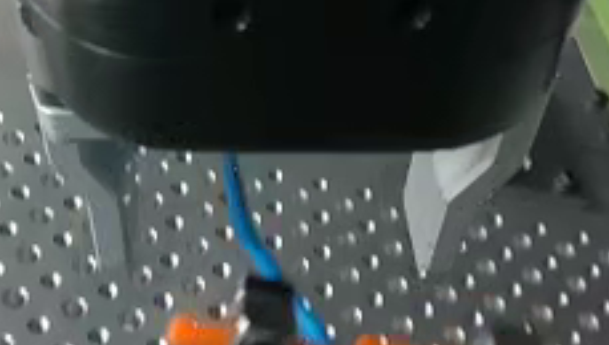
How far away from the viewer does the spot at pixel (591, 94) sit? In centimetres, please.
47.2 centimetres
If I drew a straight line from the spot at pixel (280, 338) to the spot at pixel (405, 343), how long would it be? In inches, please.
9.0 inches
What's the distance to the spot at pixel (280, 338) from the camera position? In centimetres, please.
7.7 centimetres
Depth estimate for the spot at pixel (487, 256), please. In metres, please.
0.346 metres
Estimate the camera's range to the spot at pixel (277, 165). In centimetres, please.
35.2 centimetres
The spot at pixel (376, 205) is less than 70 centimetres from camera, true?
yes
